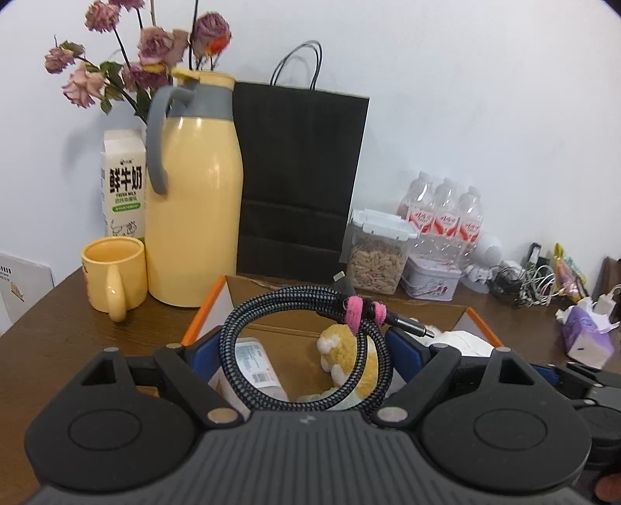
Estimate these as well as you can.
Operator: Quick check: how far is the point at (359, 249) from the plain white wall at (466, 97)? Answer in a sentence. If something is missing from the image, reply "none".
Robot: The distance is about 0.419m.
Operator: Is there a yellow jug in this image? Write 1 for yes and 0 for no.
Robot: 1
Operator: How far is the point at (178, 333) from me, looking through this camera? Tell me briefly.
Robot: Looks like 0.317m.
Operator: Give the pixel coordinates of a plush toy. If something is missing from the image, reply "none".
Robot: (346, 350)
